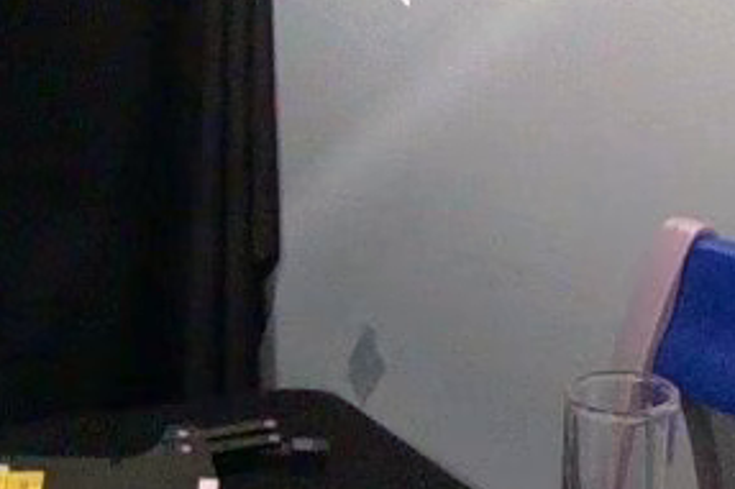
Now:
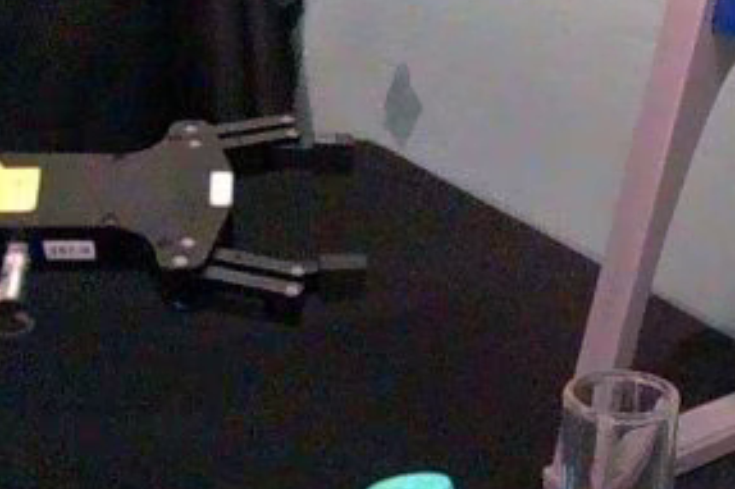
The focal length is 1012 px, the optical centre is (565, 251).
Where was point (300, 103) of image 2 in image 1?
[268, 348]
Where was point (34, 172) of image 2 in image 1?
[39, 476]
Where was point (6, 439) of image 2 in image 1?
out of view
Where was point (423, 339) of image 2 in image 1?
out of view
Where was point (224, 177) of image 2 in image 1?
[210, 484]
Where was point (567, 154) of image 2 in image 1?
[519, 435]
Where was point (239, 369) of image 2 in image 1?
out of view
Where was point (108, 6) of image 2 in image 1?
[94, 255]
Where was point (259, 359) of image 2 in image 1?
out of view
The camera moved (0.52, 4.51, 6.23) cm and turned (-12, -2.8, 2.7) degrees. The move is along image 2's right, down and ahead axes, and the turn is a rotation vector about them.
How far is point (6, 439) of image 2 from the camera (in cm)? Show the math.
Match in image 1: out of view, so can't triangulate
Estimated depth ≈ 48.5 cm
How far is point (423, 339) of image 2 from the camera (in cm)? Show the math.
Match in image 1: out of view, so can't triangulate
Estimated depth ≈ 58.6 cm
